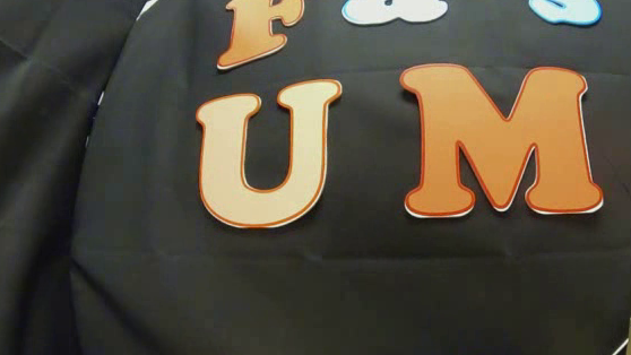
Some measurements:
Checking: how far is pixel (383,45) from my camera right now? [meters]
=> Looks like 0.682 meters.
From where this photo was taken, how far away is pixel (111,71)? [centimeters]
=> Pixel (111,71) sits about 86.1 centimeters away.
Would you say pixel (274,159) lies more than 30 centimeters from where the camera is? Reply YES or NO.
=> YES
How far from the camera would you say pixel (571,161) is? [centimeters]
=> Roughly 49.9 centimeters from the viewpoint.
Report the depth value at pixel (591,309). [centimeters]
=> I'd say 43.8 centimeters.
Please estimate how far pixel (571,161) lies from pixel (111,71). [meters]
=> My estimate is 1.107 meters.
